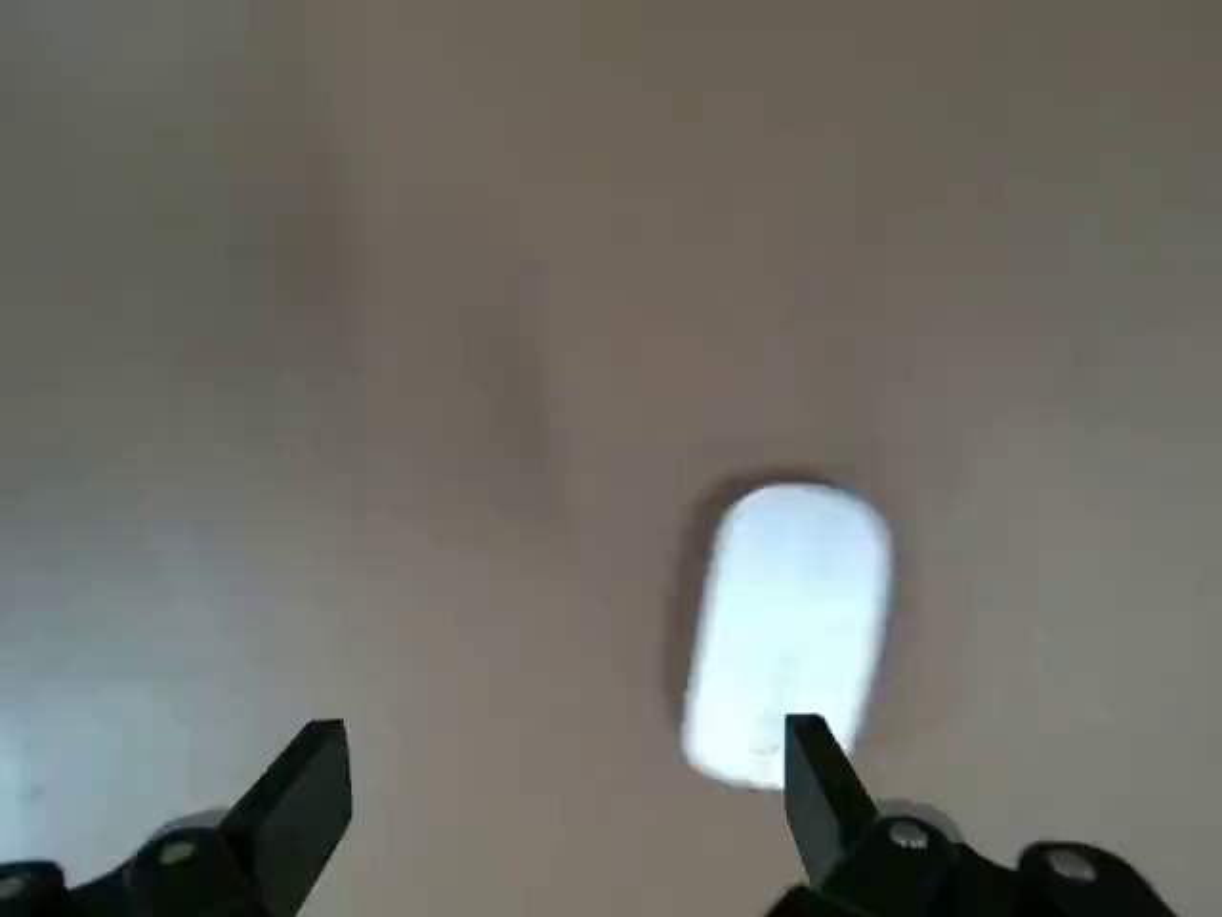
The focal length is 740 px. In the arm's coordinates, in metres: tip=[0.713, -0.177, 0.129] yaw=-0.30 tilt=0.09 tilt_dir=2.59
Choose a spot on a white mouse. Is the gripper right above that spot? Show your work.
White mouse: at (791, 629)
Spot straight below the gripper: (619, 576)
Gap right in the image ≈ 0.062 m
Gap up in the image ≈ -0.013 m
Image right, in the arm's axes = (cos(yaw), sin(yaw)) = (cos(-0.30), sin(-0.30)) = (0.955, -0.296)
Image up, in the arm's axes = (-sin(yaw), cos(yaw)) = (0.296, 0.955)
Move = gap right * image right + gap up * image up = 0.062 * (0.955, -0.296) + (-0.013) * (0.296, 0.955) = (0.055, -0.031) m
Goal = tip + move = (0.713, -0.177) + (0.055, -0.031) = (0.768, -0.208) m
Length of the move = sqrt(0.055^2 + (-0.031)^2) = 0.063 m
Lined up (within 0.02 m)? 0.063 >= 0.02, so no
